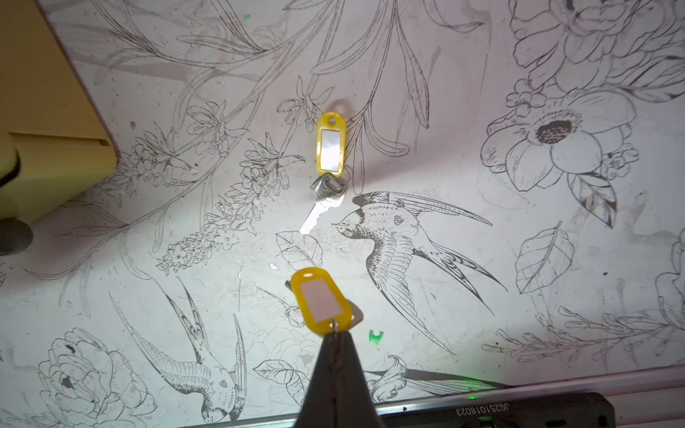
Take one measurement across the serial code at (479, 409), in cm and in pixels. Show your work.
True size: about 4.6 cm
Edge pixels: (456, 412), (509, 407)
Size in the image = sqrt((509 - 456)^2 + (412 - 407)^2) = 53 px
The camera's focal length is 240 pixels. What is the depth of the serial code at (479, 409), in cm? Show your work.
Depth = focal length * true size / size in the image = 240 * 4.6 / 53 = 20.8 cm
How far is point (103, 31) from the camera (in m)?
0.19
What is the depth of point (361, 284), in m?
0.21
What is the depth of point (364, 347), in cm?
22.2
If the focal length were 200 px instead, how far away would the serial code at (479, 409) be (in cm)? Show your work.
Depth = focal length * true size / size in the image = 200 * 4.6 / 53 = 17.4 cm
